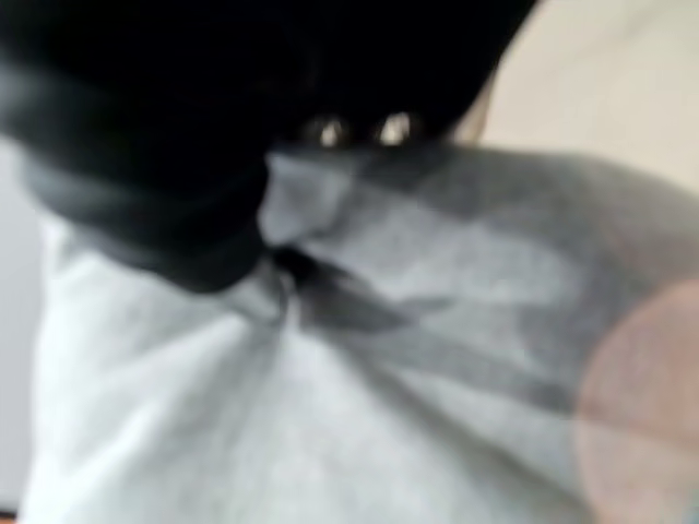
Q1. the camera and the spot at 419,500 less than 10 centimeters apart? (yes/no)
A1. yes

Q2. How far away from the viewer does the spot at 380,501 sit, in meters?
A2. Somewhere near 0.080 meters.

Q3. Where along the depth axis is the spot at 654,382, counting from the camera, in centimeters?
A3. It's about 8.4 centimeters away.

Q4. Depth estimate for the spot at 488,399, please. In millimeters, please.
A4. 89 millimeters from the camera.

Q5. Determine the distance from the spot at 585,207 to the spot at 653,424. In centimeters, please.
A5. roughly 5.5 centimeters

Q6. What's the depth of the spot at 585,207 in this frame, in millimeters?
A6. I'd say 91 millimeters.

